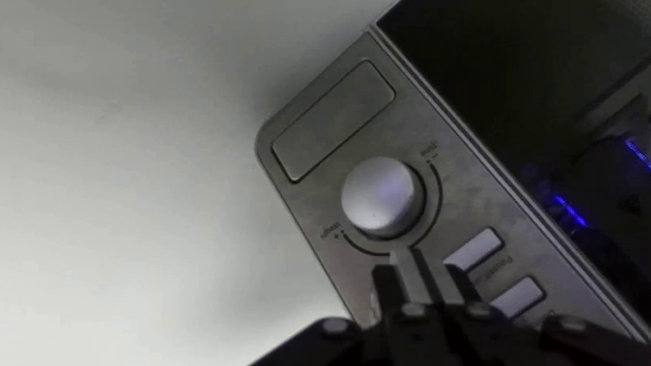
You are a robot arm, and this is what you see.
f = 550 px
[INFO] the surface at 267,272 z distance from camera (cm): 40.3
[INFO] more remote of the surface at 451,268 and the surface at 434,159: surface at 434,159
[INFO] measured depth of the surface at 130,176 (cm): 26.3
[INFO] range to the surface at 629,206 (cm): 18.3
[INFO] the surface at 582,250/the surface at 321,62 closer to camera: surface at 582,250
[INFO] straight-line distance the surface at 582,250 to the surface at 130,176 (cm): 19.8
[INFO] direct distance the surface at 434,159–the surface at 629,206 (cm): 6.8
